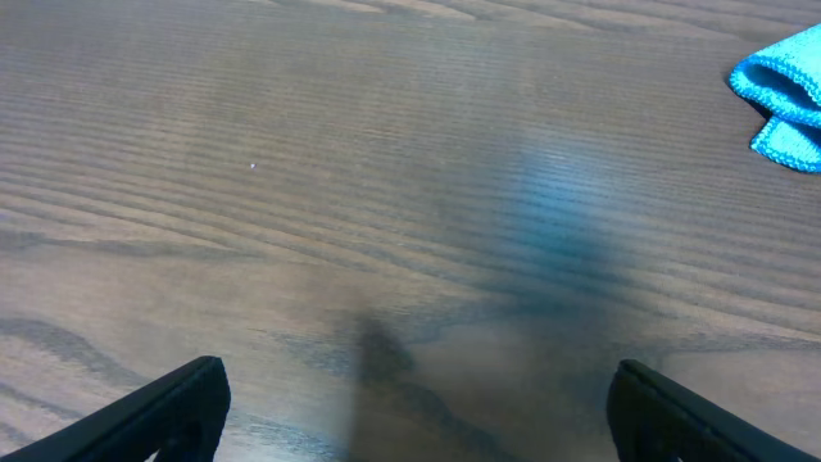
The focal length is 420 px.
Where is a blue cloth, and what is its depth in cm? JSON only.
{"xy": [776, 77], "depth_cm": 21.1}
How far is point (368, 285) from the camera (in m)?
0.193
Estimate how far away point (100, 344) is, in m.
0.189
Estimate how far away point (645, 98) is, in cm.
23.0
